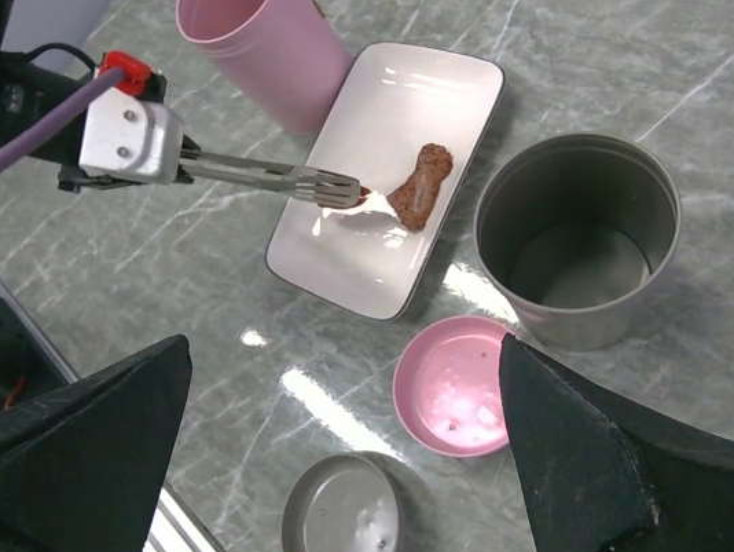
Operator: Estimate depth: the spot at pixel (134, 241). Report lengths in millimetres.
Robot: 630
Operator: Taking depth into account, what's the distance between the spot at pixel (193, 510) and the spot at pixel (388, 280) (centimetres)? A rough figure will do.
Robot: 29
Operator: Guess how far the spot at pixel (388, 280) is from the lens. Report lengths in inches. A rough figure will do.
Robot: 19
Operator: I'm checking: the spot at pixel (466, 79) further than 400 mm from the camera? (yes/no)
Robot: Yes.
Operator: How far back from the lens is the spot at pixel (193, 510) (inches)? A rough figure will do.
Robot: 20
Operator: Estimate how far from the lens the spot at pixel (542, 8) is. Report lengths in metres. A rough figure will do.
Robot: 0.50
